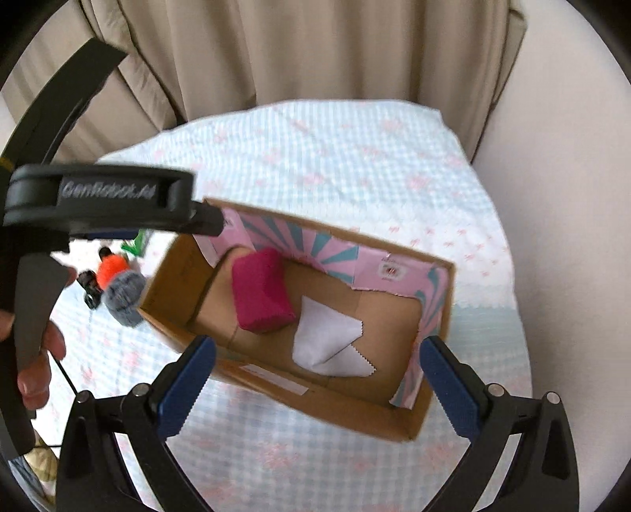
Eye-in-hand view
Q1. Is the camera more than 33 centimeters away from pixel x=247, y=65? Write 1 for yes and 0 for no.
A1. 1

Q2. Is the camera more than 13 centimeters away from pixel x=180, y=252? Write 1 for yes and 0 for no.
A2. 1

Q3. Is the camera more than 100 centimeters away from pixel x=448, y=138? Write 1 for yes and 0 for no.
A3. 0

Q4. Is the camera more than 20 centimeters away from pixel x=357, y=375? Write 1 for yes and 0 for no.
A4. 1

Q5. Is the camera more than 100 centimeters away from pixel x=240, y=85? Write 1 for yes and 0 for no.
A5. 0

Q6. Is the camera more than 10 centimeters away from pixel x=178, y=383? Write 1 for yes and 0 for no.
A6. 0

